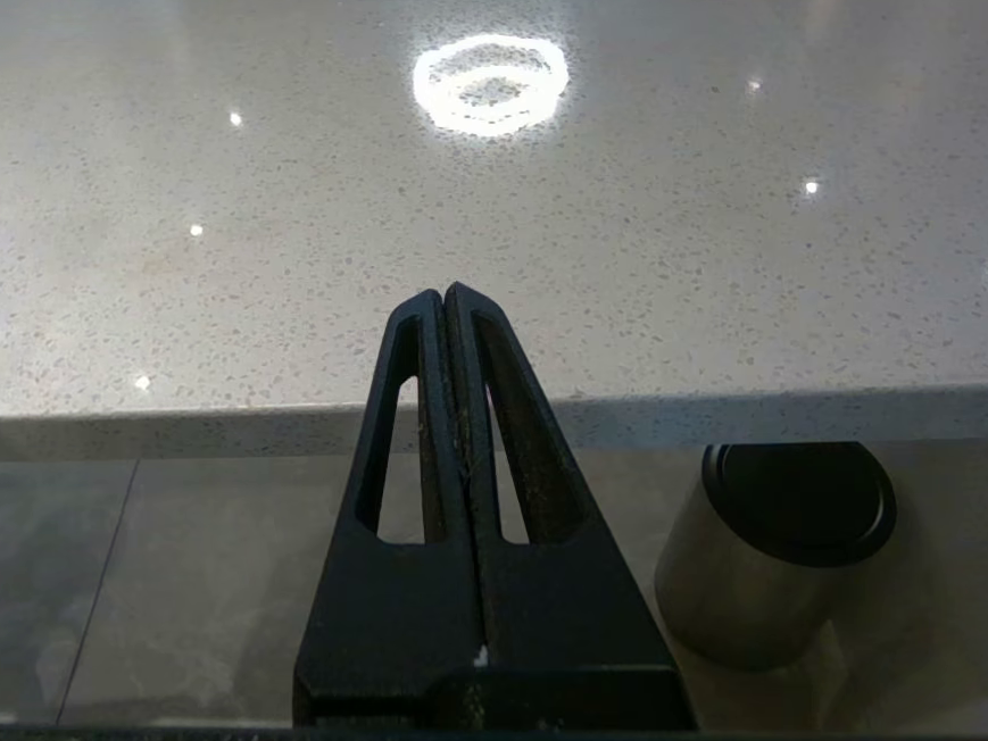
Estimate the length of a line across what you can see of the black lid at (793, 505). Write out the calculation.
Actual span ≈ 19.6 cm
Edges: (715, 507), (895, 503)
Span in the image = √((895 − 715)² + (507 − 503)²) = 180 px
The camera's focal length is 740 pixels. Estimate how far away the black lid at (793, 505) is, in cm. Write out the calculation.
Distance from the camera = focal length × actual span / span in the image = 740 × 19.6 / 180 = 80.6 cm
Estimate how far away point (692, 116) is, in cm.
42.4
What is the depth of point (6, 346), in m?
0.359
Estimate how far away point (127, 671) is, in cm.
105.7
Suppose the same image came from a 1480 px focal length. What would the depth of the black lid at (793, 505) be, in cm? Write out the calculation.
Distance from the camera = focal length × actual span / span in the image = 1480 × 19.6 / 180 = 161.2 cm
